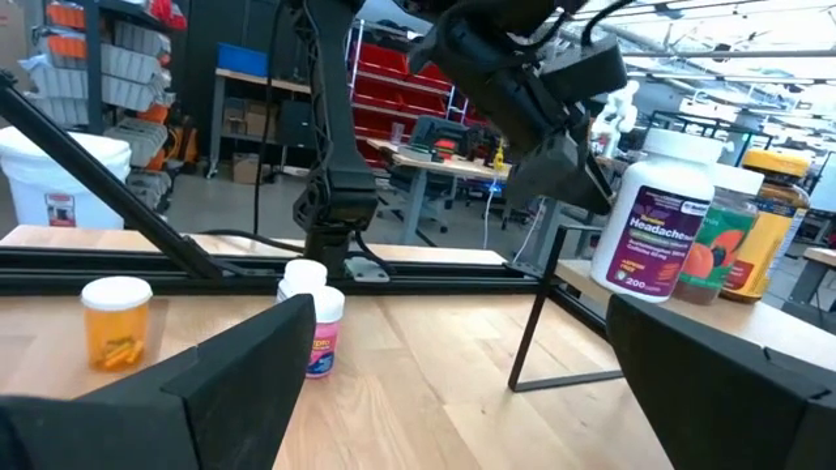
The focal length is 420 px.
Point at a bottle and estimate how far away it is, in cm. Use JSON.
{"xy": [781, 201], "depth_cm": 36.0}
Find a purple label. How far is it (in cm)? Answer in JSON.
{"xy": [666, 213], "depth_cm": 30.7}
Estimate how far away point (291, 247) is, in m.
0.614
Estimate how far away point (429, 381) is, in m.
0.416
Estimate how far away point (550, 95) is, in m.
0.340
